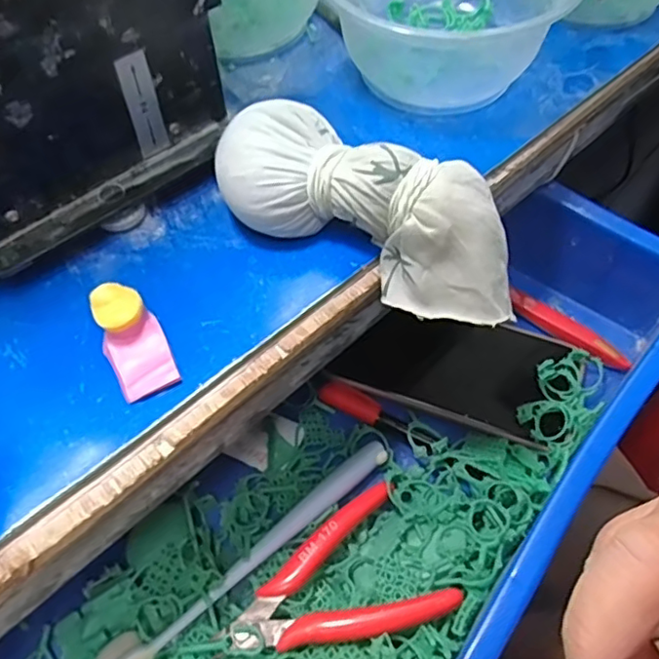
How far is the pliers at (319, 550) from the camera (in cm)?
30.6
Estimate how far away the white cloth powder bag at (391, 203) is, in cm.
26.2
